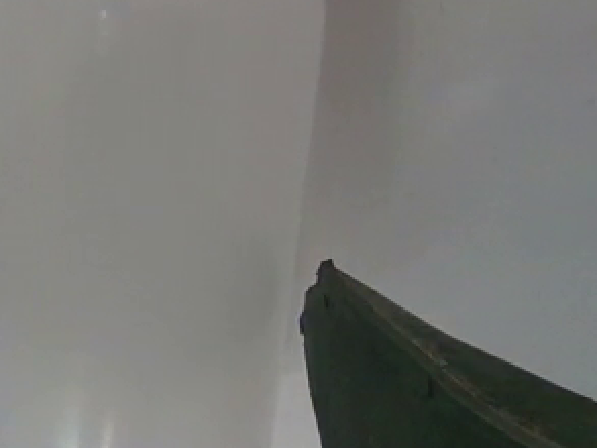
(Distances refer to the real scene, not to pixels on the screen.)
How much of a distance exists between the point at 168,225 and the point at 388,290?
3.17 inches

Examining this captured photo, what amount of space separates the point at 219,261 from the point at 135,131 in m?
0.026

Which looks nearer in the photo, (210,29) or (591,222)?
(210,29)

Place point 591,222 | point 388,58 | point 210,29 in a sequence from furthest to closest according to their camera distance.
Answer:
point 591,222 → point 388,58 → point 210,29

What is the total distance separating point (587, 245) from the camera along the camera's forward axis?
21.3 cm

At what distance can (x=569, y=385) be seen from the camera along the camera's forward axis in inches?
8.85

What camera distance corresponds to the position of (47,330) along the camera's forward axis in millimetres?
142

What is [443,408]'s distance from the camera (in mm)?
98

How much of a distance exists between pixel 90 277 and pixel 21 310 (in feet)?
0.051

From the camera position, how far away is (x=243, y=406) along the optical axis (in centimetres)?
15.8

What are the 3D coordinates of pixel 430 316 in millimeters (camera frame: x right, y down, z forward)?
(28, 21, 213)

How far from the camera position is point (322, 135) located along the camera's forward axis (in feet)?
0.635

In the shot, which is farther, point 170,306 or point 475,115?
point 475,115

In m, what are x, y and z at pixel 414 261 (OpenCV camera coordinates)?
(0.024, 0.008, 0.207)

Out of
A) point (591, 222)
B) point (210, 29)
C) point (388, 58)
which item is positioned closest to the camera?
point (210, 29)

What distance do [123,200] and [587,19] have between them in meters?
0.110

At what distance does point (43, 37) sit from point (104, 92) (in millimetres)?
14

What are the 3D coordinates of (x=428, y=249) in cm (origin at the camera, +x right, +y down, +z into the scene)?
(2.7, 0.5, 20.7)

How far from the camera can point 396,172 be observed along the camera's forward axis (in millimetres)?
199

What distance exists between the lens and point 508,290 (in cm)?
21.4

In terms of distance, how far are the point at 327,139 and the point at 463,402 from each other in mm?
105

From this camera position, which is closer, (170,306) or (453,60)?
(170,306)

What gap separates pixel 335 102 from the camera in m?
0.192
